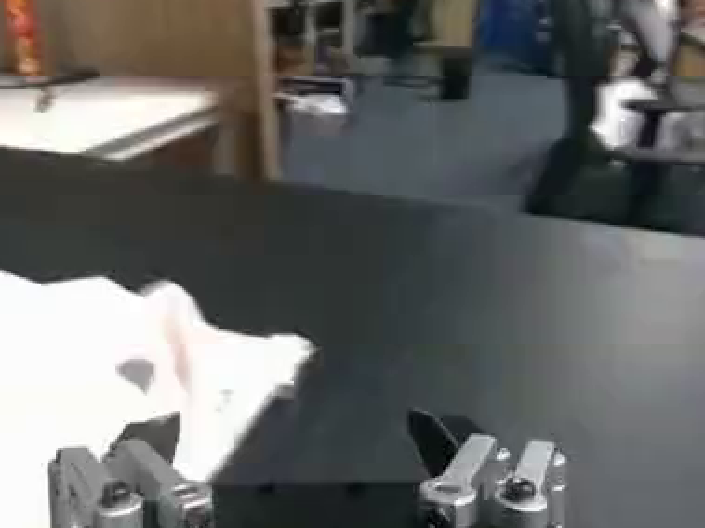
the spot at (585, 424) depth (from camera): 0.32 m
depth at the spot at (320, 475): 0.27 m
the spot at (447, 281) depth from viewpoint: 0.46 m
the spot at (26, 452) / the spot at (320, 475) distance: 0.13 m
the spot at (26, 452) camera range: 0.24 m
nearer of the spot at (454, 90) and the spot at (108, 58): the spot at (108, 58)
